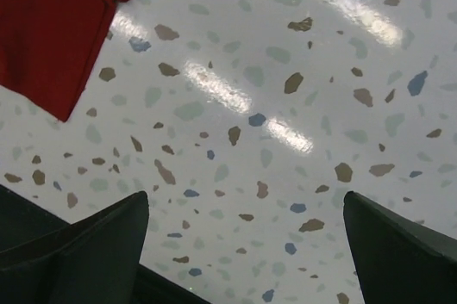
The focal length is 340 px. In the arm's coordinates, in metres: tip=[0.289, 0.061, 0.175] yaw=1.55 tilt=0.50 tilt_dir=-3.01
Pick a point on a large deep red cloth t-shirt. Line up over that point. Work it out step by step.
Large deep red cloth t-shirt: at (40, 3)
Going straight down, the gripper lands at: (262, 110)
Offset right in the image ≈ -0.185 m
Offset up in the image ≈ 0.089 m
Image right, in the arm's axes = (cos(yaw), sin(yaw)) = (cos(1.55), sin(1.55)) = (0.021, 1.000)
Image up, in the arm's axes = (-sin(yaw), cos(yaw)) = (-1.000, 0.021)
Move = offset right × image right + offset up × image up = -0.185 × (0.021, 1.000) + 0.089 × (-1.000, 0.021) = (-0.093, -0.183) m
Target = tip + move = (0.289, 0.061) + (-0.093, -0.183) = (0.196, -0.122) m
Length of the move = √((-0.093)² + (-0.183)²) = 0.205 m
Lined up before moving (within 0.02 m)? 0.205 ≥ 0.02, so no
